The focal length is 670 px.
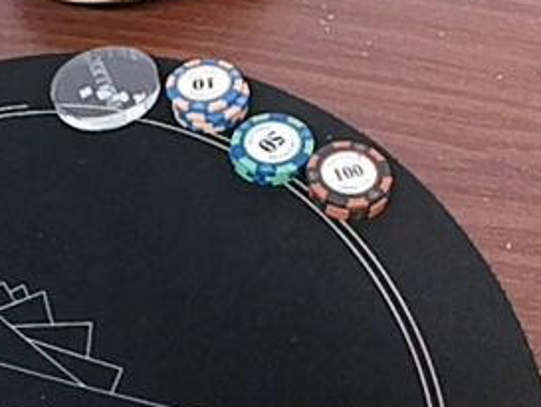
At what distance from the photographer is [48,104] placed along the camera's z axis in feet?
1.18

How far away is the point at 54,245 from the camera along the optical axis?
301mm

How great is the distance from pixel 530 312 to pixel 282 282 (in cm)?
11.2

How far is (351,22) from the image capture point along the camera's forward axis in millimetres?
407

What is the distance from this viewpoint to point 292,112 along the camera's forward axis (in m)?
0.35

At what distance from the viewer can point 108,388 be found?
25.8 centimetres

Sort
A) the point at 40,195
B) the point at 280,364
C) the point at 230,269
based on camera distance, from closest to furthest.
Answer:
the point at 280,364
the point at 230,269
the point at 40,195

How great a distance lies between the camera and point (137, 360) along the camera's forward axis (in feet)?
0.87

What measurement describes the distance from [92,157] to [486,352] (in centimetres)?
21.1

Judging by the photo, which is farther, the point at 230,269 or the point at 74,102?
the point at 74,102

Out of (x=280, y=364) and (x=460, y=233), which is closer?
(x=280, y=364)

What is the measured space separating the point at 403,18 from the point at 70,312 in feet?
0.89

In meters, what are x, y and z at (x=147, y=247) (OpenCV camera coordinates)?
(-0.055, 0.020, 0.300)

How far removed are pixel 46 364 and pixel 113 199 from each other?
0.292 ft

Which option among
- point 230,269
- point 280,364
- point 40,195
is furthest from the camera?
point 40,195

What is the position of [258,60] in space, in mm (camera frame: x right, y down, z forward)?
(-6, -82, 384)

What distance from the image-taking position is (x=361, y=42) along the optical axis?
1.299ft

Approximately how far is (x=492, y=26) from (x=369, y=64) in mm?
96

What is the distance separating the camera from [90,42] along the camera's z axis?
0.40 meters

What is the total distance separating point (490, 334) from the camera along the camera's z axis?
10.75 inches

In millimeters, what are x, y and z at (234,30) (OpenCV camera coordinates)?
(-21, -105, 402)

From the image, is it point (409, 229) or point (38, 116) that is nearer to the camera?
point (409, 229)

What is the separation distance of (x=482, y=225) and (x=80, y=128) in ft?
0.69
